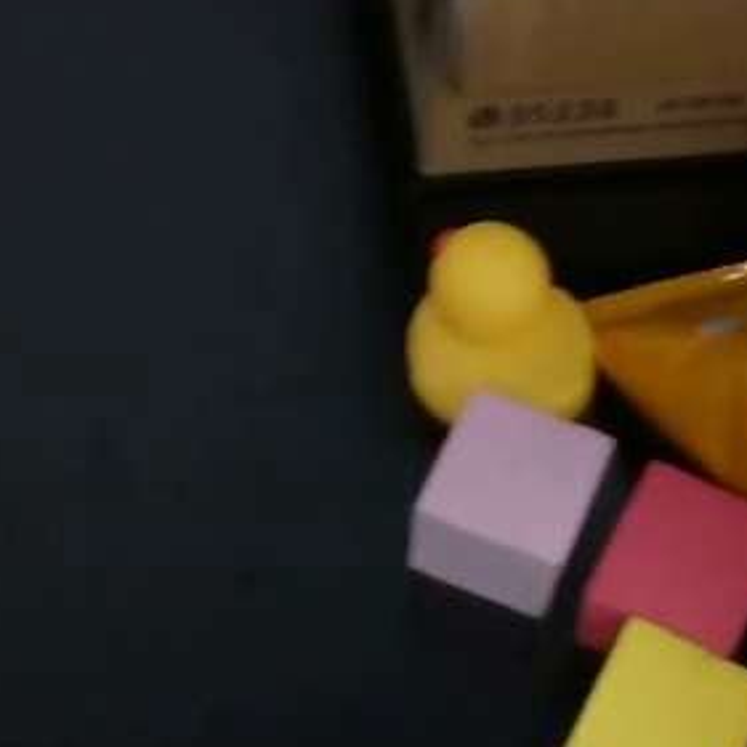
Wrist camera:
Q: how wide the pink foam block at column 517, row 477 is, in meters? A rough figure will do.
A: 0.04 meters
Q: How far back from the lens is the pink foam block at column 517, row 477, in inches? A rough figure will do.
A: 15 inches
